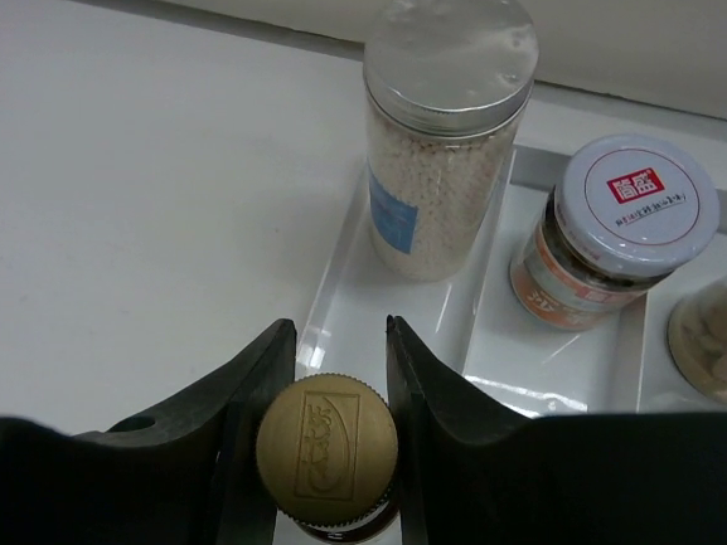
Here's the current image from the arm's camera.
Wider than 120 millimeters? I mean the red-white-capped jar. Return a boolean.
False

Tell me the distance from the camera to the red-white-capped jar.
About 193 millimeters

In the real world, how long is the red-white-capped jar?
About 101 millimeters

